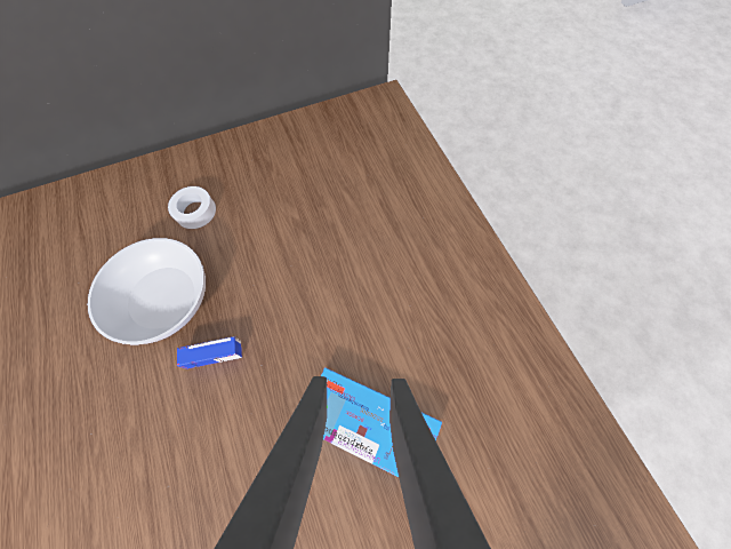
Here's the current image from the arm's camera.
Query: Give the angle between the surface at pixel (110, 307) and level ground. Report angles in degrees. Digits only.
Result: 48
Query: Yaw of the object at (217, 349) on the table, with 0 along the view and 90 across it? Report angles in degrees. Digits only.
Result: 80
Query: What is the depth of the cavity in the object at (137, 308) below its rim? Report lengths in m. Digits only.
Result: 0.030
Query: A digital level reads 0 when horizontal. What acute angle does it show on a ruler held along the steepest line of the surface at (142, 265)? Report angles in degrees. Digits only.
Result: 41
